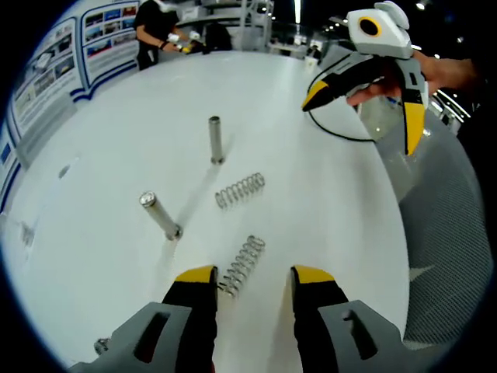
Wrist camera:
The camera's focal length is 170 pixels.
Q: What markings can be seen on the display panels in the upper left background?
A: The panels are white with blue bands and rows of small pictures.
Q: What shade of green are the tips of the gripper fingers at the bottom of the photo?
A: They are not green; the fingertips are yellow.
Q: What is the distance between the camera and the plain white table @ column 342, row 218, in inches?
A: 6.2
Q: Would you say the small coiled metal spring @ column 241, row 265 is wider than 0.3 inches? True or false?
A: True.
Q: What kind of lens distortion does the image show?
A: Strong fisheye distortion with dark corners
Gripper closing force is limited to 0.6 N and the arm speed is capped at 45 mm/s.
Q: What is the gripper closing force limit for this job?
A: The gripper closing force is limited to 0.6 N.
